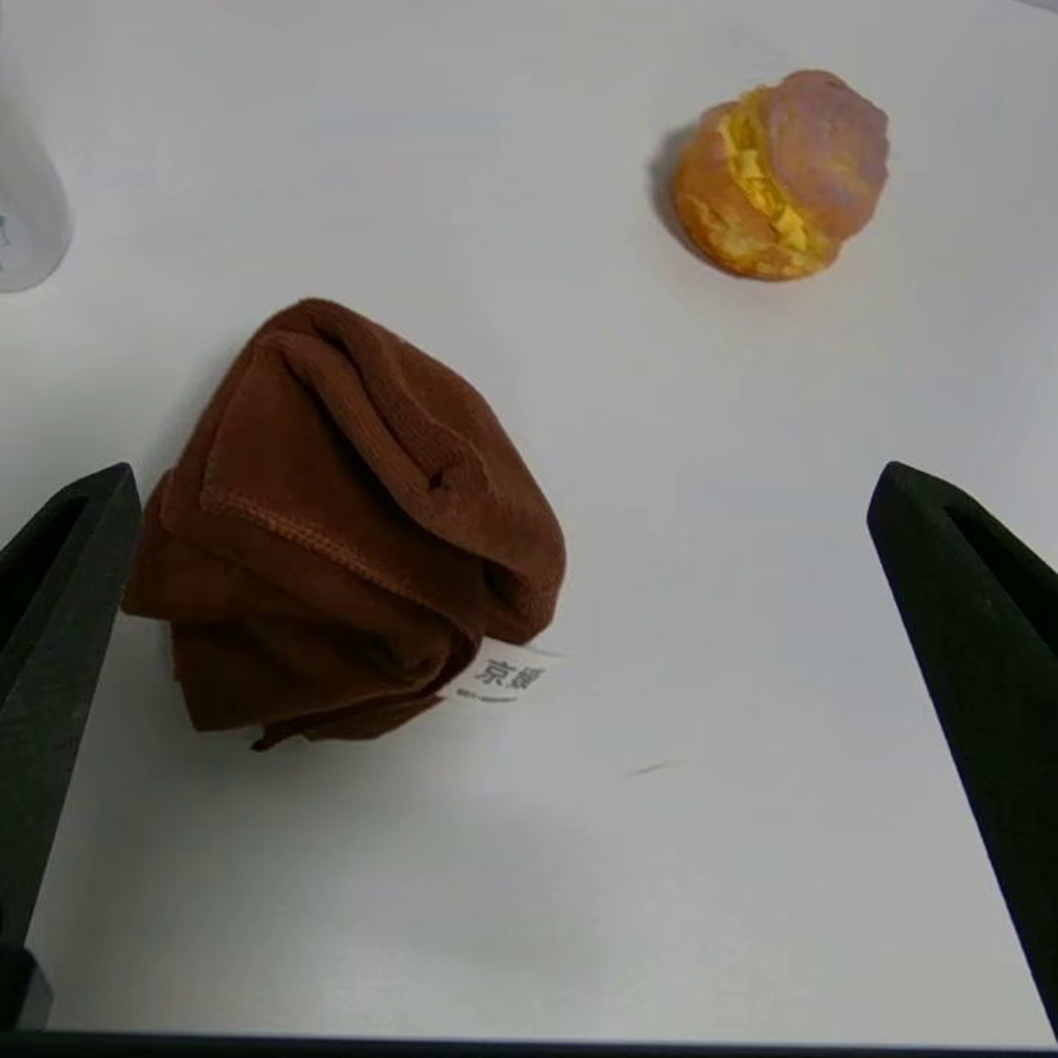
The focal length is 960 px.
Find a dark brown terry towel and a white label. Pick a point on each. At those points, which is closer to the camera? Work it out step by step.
Dark brown terry towel: at (348, 548), depth: about 24.2 cm
White label: at (506, 673), depth: about 28.3 cm
Comparison: 24.2 < 28.3
Answer: dark brown terry towel
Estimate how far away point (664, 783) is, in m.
0.302
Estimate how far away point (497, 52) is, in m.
0.406
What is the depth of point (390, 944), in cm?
27.0
